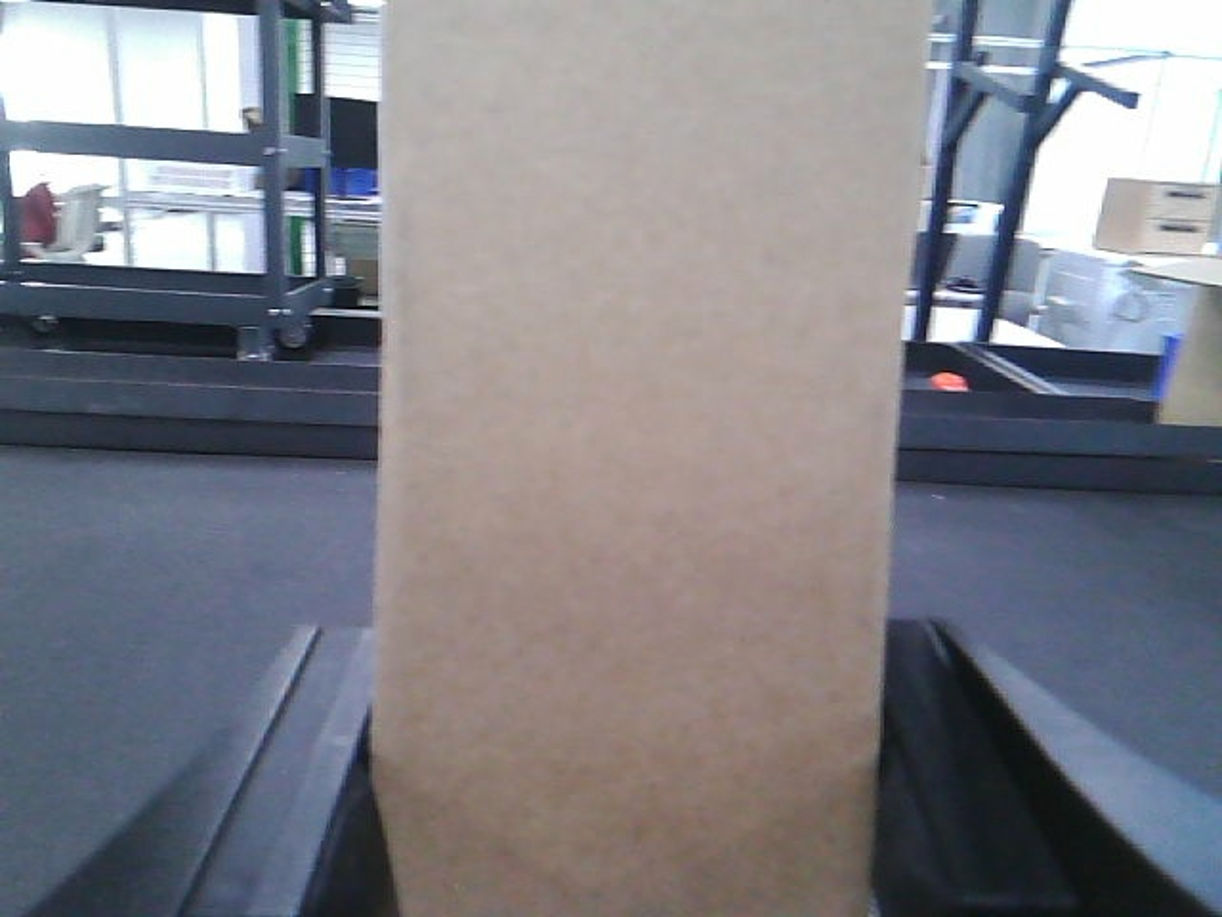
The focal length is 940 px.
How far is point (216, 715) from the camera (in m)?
0.598
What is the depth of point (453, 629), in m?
0.092
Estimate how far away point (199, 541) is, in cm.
85.4
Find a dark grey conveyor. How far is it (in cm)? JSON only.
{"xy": [155, 575], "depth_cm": 78.5}
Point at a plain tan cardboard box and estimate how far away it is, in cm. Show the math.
Pixel: (634, 440)
Edges: (380, 454), (893, 461)
Size in pixels = sqrt((893 - 380)^2 + (461 - 454)^2) = 513 px
True size: about 5.0 cm
Depth = focal length * true size / size in pixels = 940 * 5.0 / 513 = 9.2 cm
